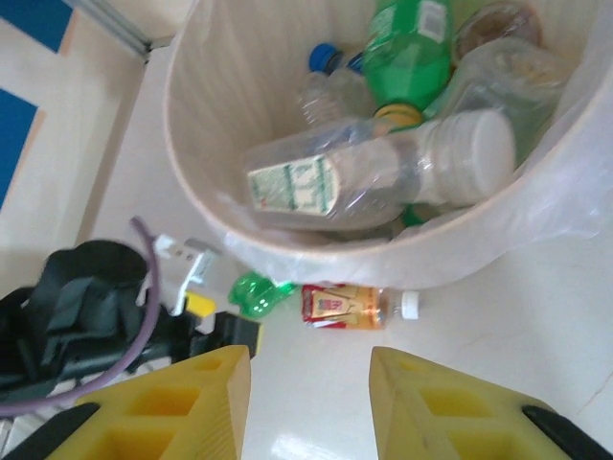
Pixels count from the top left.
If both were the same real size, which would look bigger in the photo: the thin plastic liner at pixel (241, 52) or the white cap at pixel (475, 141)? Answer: the white cap
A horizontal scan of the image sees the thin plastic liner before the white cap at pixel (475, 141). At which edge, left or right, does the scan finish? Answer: right
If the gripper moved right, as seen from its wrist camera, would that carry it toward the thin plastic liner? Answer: no
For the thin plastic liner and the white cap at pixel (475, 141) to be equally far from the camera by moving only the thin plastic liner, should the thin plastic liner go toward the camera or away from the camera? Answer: toward the camera
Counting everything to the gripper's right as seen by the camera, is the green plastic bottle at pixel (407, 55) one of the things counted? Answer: yes
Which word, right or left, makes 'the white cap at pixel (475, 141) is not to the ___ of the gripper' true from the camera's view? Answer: left
